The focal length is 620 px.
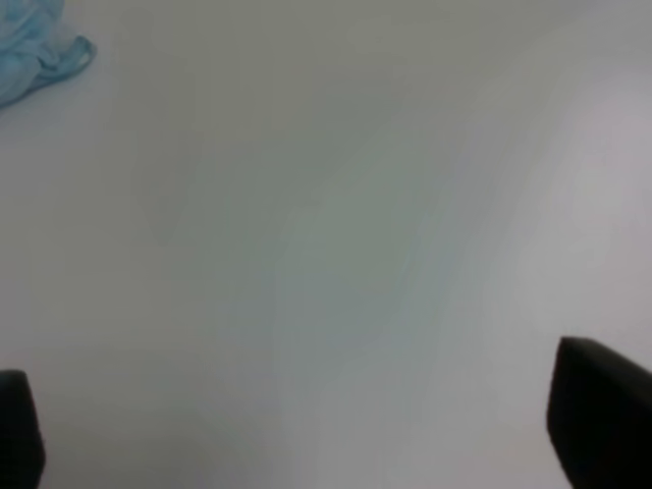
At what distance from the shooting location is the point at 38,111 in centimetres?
48.4

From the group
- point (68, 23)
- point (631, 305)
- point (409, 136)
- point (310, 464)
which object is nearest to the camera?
point (310, 464)

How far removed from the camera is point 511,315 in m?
0.392

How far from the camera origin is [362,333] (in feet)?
1.265

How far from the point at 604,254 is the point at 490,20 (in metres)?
0.242

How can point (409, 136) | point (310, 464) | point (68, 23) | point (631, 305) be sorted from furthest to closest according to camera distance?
point (68, 23) → point (409, 136) → point (631, 305) → point (310, 464)

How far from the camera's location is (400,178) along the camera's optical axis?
1.480 ft

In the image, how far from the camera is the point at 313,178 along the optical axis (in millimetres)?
451

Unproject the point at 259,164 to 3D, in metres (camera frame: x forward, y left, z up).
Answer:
(0.458, 0.053, 0.068)

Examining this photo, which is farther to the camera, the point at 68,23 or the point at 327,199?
the point at 68,23

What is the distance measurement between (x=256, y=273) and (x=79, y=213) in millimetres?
133

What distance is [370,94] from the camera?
496 millimetres

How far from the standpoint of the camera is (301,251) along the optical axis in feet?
1.370

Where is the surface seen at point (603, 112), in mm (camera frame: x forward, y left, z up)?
(485, -209, 112)

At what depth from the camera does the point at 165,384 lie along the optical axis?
36.8 cm

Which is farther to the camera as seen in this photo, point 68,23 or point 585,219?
point 68,23

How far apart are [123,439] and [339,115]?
10.92 inches

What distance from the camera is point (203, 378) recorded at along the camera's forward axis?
14.56 inches

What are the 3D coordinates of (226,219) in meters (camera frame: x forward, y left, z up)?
(0.431, 0.073, 0.026)

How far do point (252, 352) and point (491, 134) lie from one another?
245 millimetres

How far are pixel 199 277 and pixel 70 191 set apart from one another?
4.74 inches

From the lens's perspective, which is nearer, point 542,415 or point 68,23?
point 542,415

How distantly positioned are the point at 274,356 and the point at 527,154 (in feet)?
0.787
